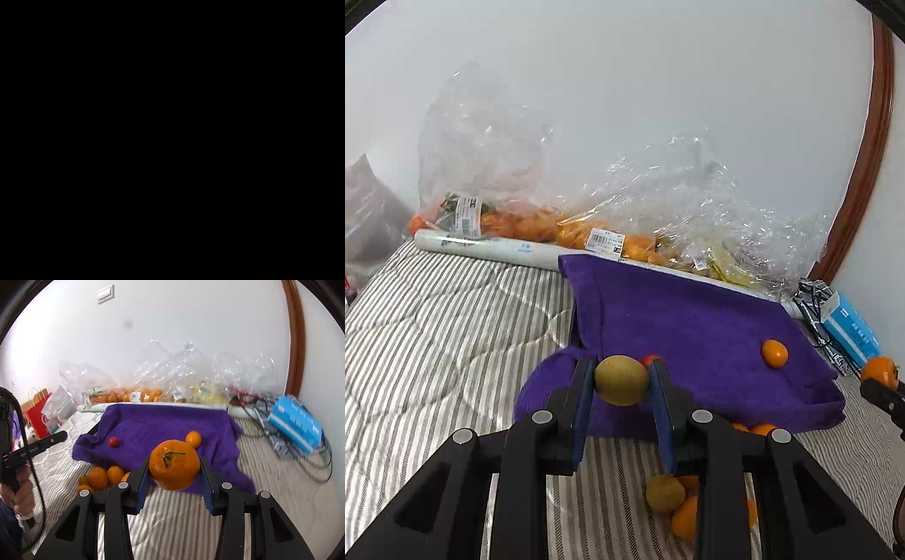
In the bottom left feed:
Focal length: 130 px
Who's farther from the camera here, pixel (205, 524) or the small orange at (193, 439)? small orange at (193, 439)
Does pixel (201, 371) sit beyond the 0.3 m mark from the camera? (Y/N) Y.
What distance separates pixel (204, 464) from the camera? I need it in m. 0.101
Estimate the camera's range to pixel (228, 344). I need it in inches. 15.4
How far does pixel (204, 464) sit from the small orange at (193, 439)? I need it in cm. 15.5
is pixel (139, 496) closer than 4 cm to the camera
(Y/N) N.
